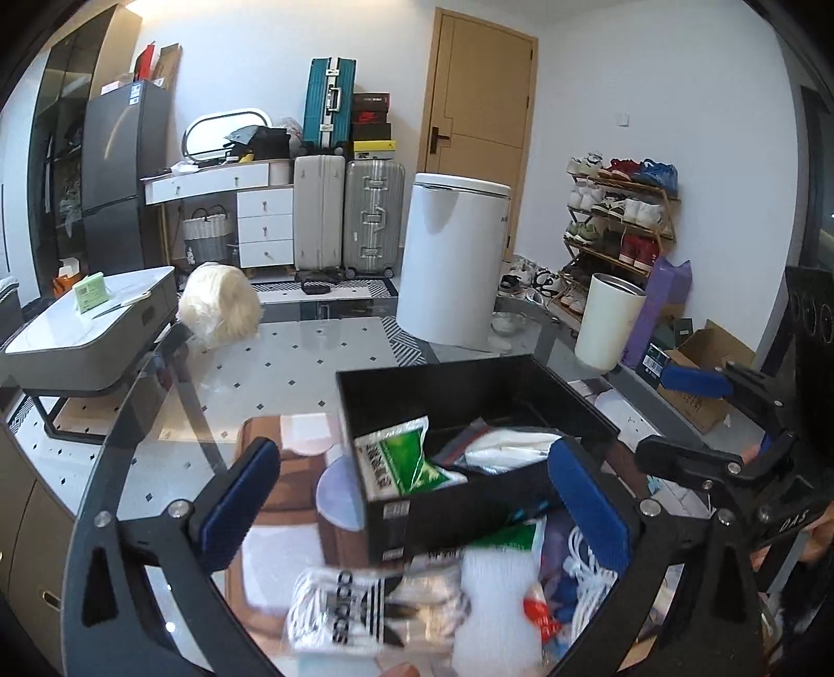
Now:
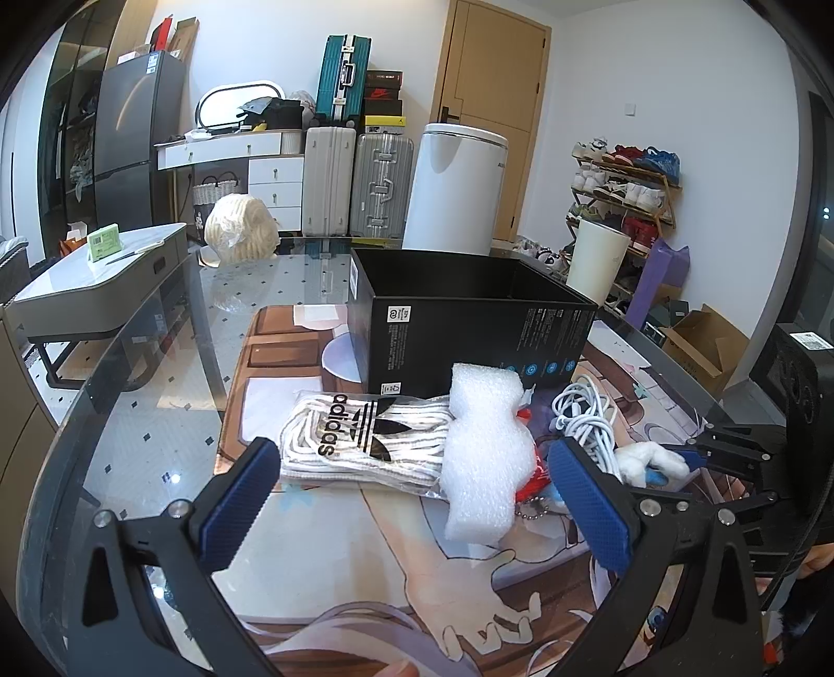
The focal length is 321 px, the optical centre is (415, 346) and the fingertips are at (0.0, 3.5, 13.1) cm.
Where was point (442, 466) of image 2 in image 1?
[453, 648]
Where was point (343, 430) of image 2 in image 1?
[353, 617]
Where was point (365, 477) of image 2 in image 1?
[378, 656]
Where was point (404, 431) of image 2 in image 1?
[414, 613]
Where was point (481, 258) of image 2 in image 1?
[484, 361]
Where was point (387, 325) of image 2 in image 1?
[384, 520]
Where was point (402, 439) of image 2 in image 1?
[412, 622]
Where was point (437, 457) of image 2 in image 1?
[448, 639]
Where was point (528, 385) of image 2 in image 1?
[539, 517]
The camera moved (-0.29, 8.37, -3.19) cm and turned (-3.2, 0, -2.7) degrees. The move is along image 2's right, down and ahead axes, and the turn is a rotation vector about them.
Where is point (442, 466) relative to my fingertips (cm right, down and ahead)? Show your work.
Same point in image 1: (453, 648)
Lens distortion: too large to triangulate
Estimated depth ≈ 14.1 cm
Right of the camera ≈ 1.3 cm
Down from the camera ≈ 5.6 cm
Offset = (right, down, depth) − fingertips = (1.3, 5.6, 14.1) − (0.0, 3.5, 13.1) = (1.3, 2.1, 1.0) cm
If I closed now, would that point be between the fingertips? no
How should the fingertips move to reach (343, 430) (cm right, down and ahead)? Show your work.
Same point in image 1: (353, 617)
Lens distortion: too large to triangulate
Estimated depth ≈ 15.4 cm
Right of the camera ≈ -3.6 cm
Down from the camera ≈ 4.2 cm
Offset = (right, down, depth) − fingertips = (-3.6, 4.2, 15.4) − (0.0, 3.5, 13.1) = (-3.6, 0.7, 2.3) cm
If I closed now, would that point be between the fingertips? no
